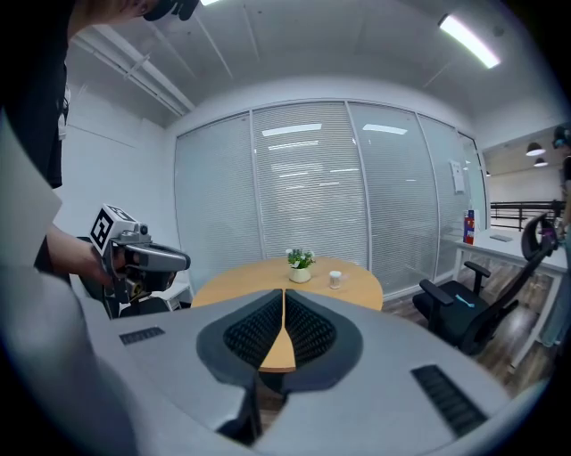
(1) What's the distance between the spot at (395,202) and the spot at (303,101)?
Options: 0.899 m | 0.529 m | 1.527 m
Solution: 1.527 m
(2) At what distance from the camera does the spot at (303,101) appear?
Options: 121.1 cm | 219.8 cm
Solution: 121.1 cm
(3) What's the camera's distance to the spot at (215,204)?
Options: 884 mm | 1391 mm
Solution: 1391 mm
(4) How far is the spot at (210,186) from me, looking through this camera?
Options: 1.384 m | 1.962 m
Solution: 1.384 m
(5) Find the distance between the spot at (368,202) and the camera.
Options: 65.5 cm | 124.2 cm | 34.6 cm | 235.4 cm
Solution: 124.2 cm
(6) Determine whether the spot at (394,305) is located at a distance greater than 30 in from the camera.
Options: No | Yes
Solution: Yes
